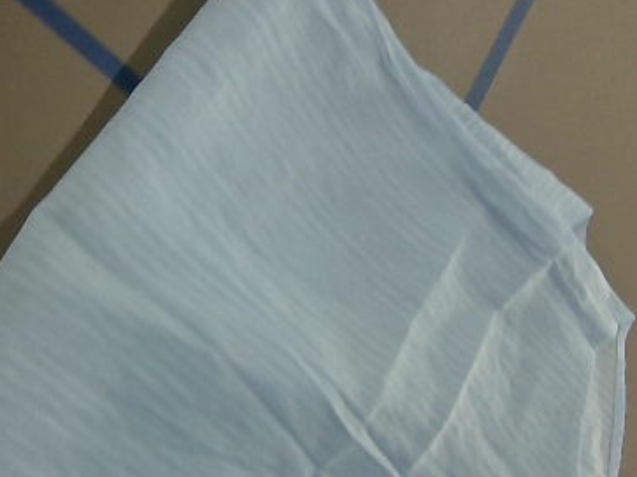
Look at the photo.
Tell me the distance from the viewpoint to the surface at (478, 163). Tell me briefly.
Looks like 43.6 centimeters.

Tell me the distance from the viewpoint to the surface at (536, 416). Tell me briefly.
Looks like 43.8 centimeters.

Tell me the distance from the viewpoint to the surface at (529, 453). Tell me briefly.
Looks like 43.2 centimeters.

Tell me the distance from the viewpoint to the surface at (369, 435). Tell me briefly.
Looks like 38.1 centimeters.

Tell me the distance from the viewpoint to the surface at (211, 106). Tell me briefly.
Looks like 35.4 centimeters.

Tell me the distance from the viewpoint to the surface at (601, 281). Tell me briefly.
Looks like 47.8 centimeters.

